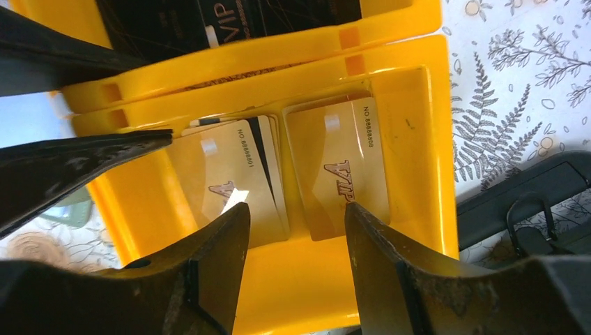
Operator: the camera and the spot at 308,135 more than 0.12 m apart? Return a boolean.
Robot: true
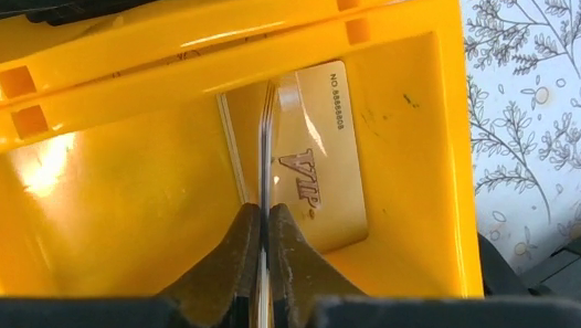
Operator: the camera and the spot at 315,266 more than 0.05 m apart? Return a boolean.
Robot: true
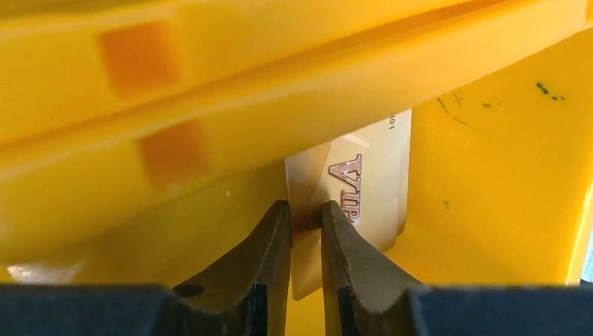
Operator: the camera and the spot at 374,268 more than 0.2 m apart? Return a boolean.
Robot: false
